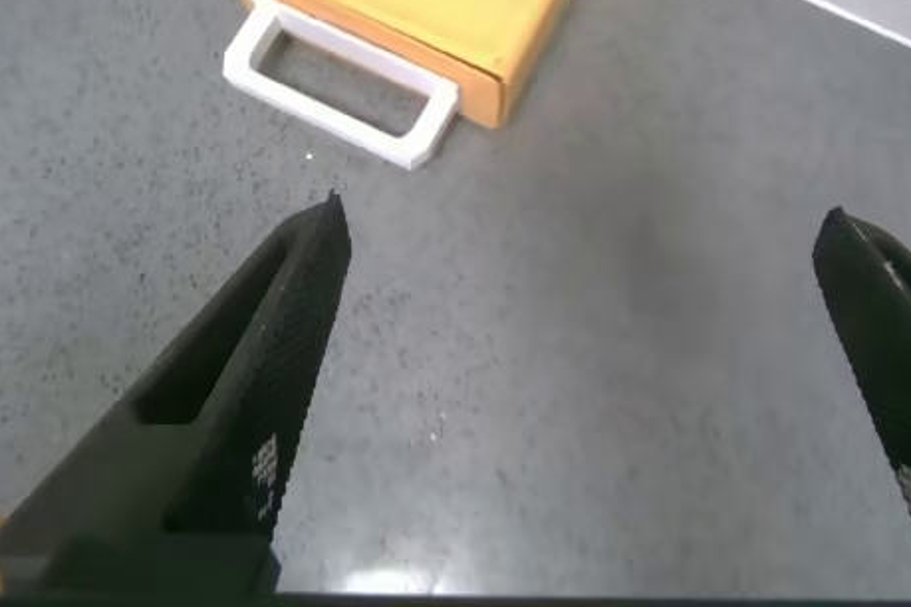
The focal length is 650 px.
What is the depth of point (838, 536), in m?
0.399
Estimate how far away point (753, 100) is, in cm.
47.0
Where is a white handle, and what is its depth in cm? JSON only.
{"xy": [407, 149], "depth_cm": 40.0}
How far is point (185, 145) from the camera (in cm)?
43.4
